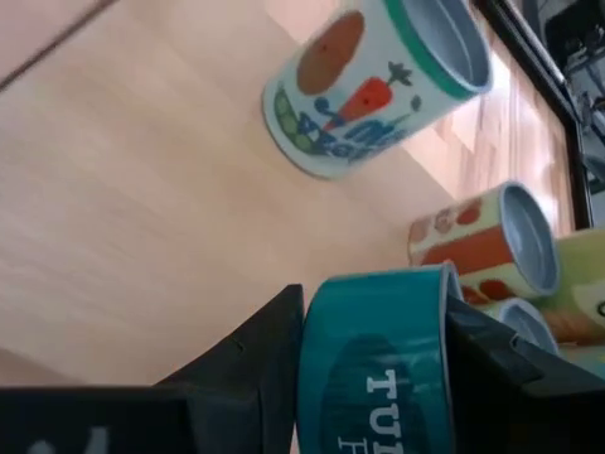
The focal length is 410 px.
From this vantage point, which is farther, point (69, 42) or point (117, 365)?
point (69, 42)

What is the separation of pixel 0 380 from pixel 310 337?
83mm

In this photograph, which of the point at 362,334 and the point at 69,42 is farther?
the point at 69,42

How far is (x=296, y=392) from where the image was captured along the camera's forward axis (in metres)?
0.09

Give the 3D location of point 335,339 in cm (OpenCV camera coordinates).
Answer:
(0.7, 2.4, 8.7)

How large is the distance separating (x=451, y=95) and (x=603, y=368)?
15.0 cm

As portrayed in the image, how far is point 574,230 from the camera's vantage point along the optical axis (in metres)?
0.57

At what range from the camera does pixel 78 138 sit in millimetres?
137

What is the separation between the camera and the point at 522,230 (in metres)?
0.22

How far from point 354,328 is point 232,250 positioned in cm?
8.4

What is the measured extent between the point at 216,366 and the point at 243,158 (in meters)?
0.13

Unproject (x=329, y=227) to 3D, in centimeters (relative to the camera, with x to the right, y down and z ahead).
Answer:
(1.3, 0.0, 19.8)

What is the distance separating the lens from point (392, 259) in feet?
0.73

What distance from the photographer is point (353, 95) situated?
160 millimetres

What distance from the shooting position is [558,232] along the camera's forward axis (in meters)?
0.52

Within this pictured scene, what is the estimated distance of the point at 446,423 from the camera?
0.07 meters

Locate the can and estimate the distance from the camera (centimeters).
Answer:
(377, 367), 8.1 centimeters

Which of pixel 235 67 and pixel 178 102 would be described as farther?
pixel 235 67
